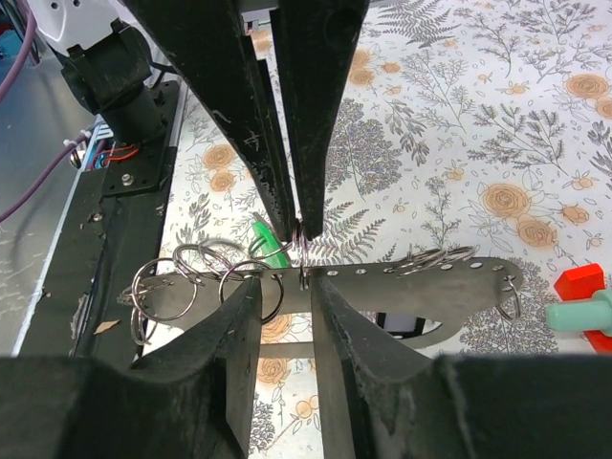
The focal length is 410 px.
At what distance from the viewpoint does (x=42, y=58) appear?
2.268 feet

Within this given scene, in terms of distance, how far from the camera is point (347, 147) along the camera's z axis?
45.4 cm

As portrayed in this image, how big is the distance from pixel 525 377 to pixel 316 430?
29.6 centimetres

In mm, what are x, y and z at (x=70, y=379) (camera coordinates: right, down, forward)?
(-19, 12, 32)

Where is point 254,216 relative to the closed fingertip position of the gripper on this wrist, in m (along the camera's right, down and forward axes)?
(-0.044, -0.033, 0.266)

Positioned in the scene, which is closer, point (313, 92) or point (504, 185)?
point (313, 92)

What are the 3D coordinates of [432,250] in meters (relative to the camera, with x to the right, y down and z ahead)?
(0.107, 0.017, 0.355)

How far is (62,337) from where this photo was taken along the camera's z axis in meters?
0.37

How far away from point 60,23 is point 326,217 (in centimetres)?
29.9

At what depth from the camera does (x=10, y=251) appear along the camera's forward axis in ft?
1.45

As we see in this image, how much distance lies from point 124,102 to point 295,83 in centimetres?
42.0

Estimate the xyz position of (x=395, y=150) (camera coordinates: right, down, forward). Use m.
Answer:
(0.094, -0.083, 0.440)

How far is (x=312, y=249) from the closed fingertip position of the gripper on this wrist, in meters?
0.24

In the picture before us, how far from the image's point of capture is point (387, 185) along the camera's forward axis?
415mm

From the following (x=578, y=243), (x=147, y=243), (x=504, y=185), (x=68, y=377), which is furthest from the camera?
(x=147, y=243)

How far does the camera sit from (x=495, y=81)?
47.7 cm

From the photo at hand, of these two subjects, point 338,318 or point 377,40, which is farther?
point 377,40

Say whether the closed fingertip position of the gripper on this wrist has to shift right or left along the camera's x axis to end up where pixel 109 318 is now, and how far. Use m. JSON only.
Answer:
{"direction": "left", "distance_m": 0.177}

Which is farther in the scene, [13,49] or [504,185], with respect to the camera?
[13,49]

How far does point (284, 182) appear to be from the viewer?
0.415 feet

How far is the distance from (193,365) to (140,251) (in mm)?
376

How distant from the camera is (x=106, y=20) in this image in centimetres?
38.4

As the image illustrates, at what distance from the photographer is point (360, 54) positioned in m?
0.55

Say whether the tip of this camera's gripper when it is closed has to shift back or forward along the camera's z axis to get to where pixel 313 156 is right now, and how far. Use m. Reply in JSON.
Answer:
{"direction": "back", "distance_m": 0.031}

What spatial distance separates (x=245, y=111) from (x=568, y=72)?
49.3 centimetres

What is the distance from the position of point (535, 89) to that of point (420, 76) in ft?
0.41

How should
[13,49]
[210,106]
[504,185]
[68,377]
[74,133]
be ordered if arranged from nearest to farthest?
[68,377] → [210,106] → [504,185] → [74,133] → [13,49]
